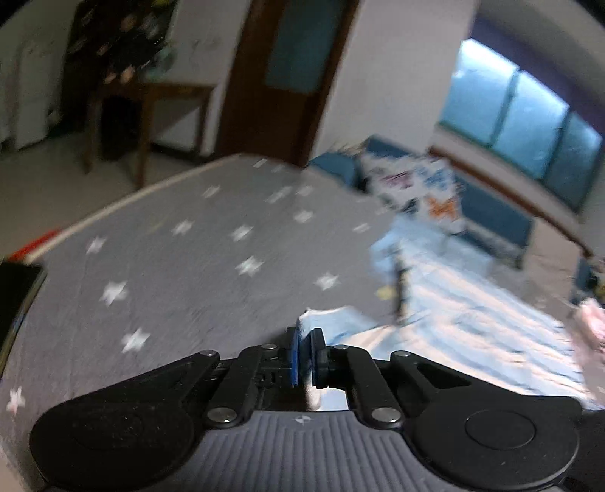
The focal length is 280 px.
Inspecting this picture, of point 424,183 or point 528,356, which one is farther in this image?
point 424,183

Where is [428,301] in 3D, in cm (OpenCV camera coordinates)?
(15.7, 4.4, 33.1)

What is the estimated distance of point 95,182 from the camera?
165.1 centimetres

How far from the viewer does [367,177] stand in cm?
150.3

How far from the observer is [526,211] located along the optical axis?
5.697 feet

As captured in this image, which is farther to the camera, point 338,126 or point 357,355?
point 338,126

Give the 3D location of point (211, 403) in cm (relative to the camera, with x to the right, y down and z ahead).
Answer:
(-2.4, 3.6, 6.5)

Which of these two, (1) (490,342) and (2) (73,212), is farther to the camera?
(2) (73,212)

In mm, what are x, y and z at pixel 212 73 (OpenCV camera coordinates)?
(-763, -1595, 1847)

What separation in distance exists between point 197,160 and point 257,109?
70.0 centimetres

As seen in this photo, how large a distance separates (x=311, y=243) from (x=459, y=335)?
0.23 meters

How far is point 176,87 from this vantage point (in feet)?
4.96

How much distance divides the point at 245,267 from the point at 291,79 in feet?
7.41

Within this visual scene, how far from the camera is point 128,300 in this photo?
0.21 m

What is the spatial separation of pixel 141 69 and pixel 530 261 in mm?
3283

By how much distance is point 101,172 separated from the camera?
179.2 cm

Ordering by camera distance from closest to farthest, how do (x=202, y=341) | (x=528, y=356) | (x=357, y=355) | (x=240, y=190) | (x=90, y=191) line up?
(x=357, y=355) → (x=202, y=341) → (x=528, y=356) → (x=240, y=190) → (x=90, y=191)

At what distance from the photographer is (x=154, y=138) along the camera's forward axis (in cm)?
227.2

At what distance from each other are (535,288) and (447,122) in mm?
2249

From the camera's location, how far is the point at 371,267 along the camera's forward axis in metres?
0.37

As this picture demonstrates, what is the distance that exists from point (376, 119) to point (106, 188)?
6.543 feet

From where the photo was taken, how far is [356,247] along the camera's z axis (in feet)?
1.32

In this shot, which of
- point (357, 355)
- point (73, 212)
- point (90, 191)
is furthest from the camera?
point (90, 191)
